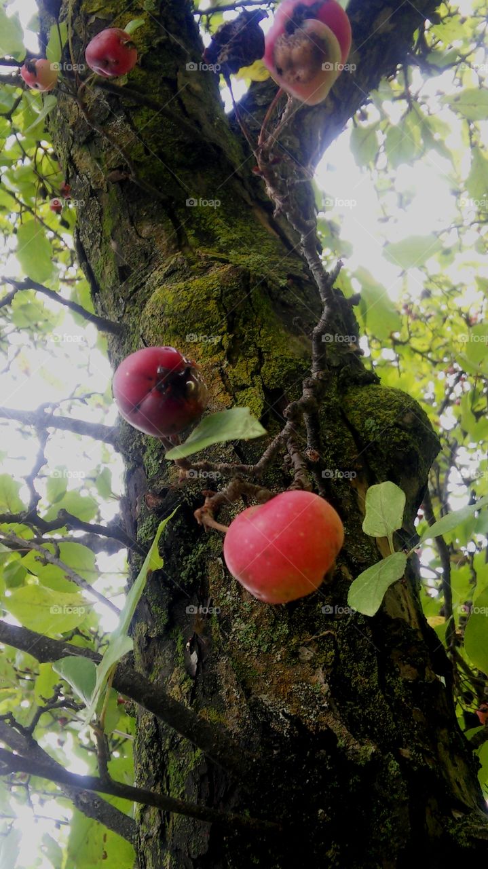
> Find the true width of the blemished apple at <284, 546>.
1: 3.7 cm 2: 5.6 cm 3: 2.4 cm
2
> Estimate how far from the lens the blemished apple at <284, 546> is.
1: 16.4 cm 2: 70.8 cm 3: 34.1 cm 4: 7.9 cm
3
